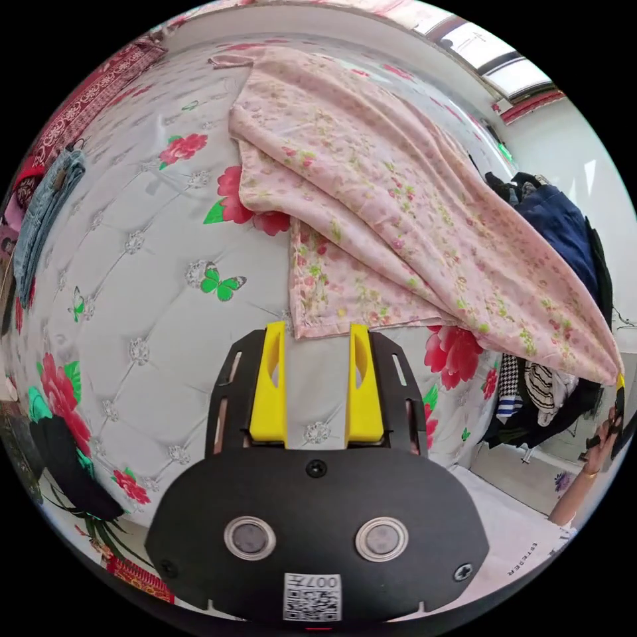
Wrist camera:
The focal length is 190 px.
Query: Need depth of the point at (203, 269) from the camera.
(A) 423 millimetres
(B) 202 millimetres
(C) 292 millimetres
Result: B
Query: Measure the straight-line distance from the point at (390, 320) to the point at (376, 296).
(A) 41 millimetres
(B) 21 millimetres
Result: A
Query: How far into the scene is the point at (390, 320), counting from the camera?
(A) 262 millimetres
(B) 557 millimetres
(C) 1182 millimetres
Result: A
Query: Identify the one closer to the camera: the point at (376, 296) or the point at (203, 288).
(A) the point at (376, 296)
(B) the point at (203, 288)
Result: B
